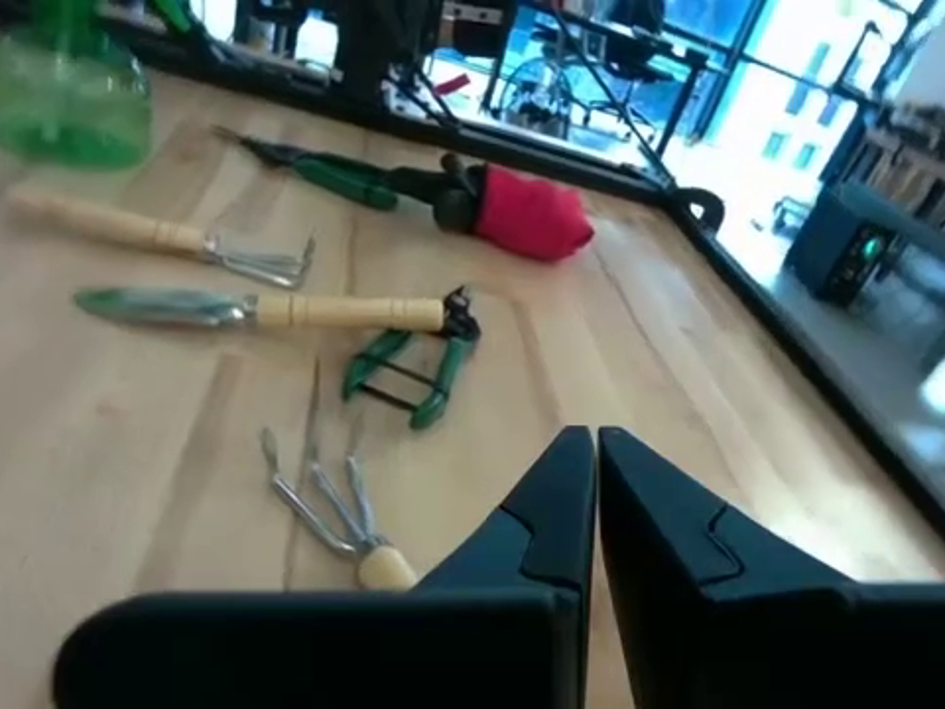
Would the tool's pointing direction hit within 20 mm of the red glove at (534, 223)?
no
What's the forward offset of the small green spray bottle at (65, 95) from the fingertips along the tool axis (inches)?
12.3 in forward.
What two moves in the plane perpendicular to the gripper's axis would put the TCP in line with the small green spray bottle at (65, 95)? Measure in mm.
It's 299 mm left and 65 mm up.
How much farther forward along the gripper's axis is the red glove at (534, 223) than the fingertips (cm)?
About 40.7 cm, forward only.
